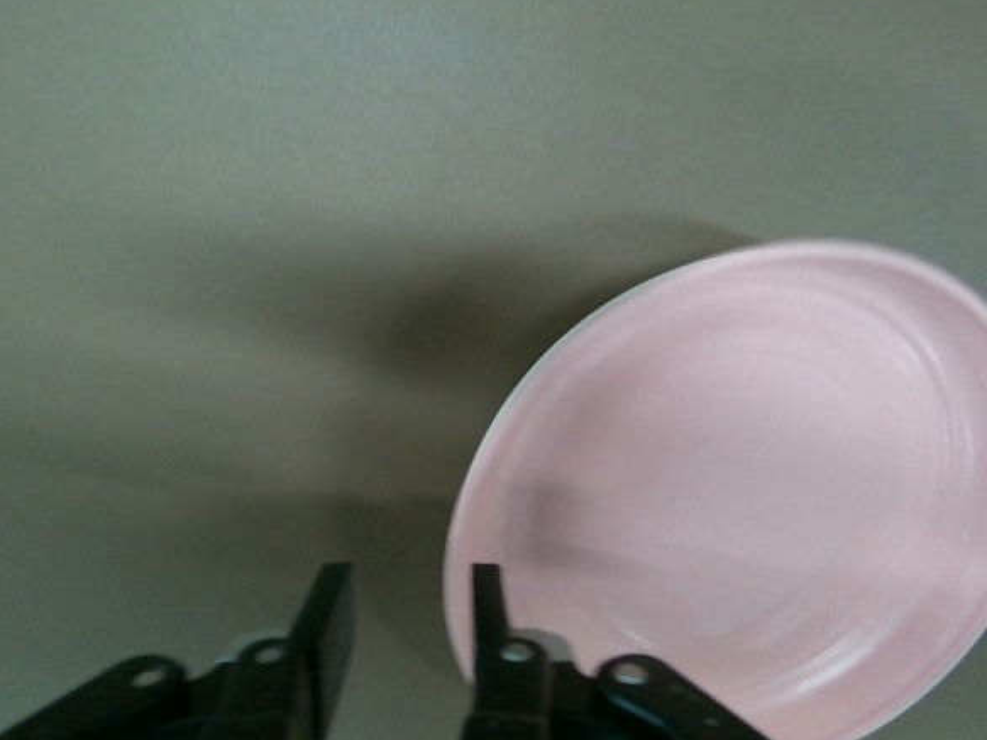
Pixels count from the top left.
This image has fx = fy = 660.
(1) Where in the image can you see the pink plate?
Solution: (750,485)
